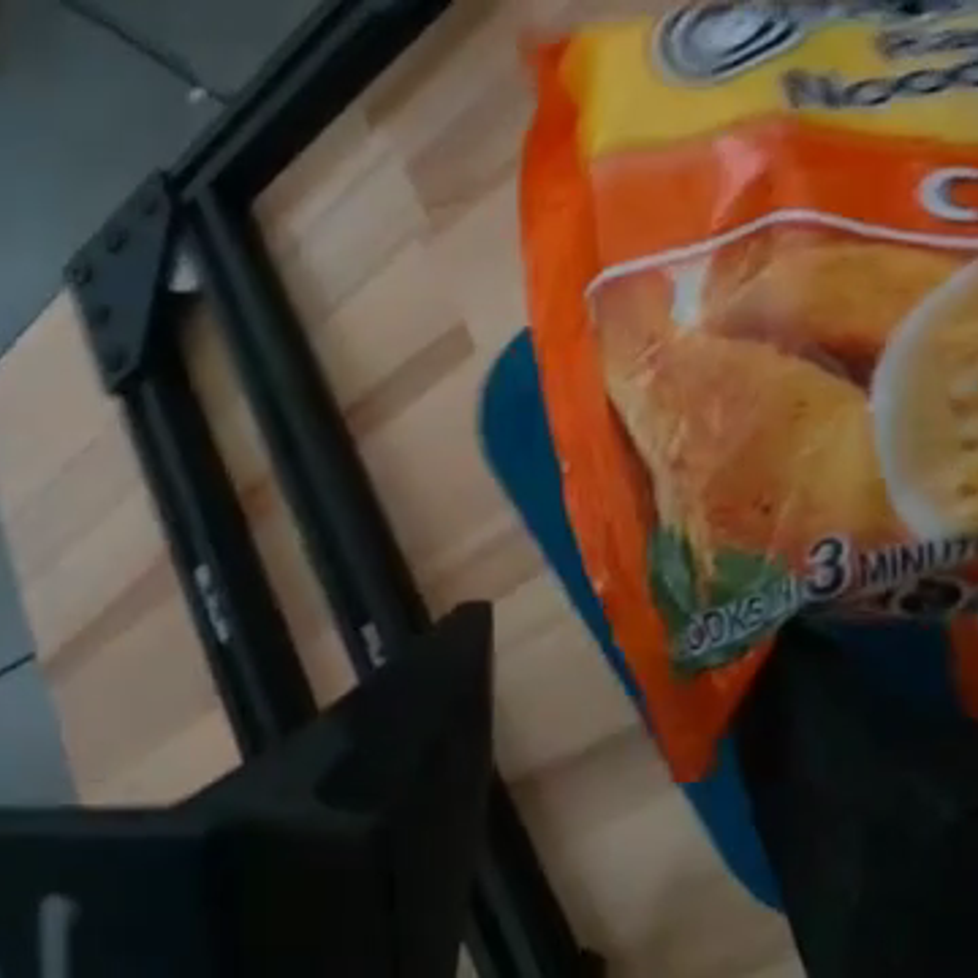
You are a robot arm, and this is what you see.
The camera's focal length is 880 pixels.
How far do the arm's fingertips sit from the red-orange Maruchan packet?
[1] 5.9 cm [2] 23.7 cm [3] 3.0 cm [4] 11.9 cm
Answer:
1
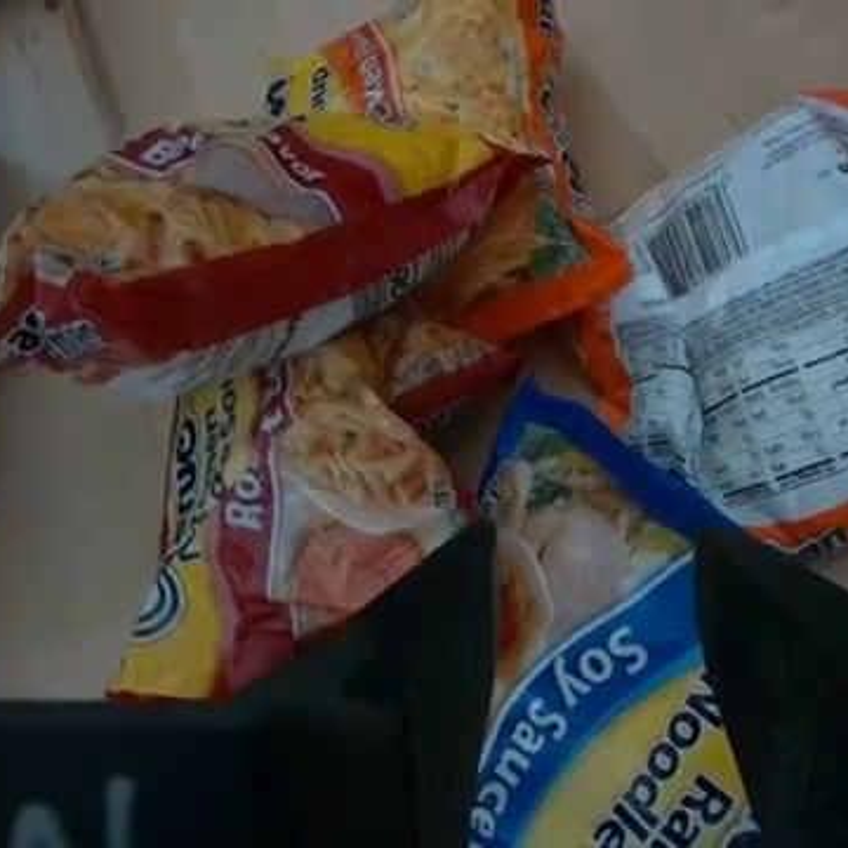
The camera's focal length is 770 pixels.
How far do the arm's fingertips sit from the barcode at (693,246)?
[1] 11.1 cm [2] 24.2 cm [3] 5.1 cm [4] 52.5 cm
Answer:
1
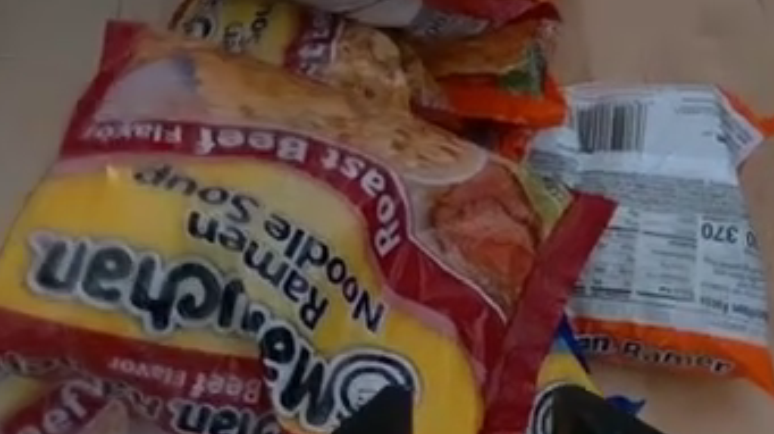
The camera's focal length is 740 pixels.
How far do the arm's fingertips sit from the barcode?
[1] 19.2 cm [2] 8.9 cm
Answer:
1
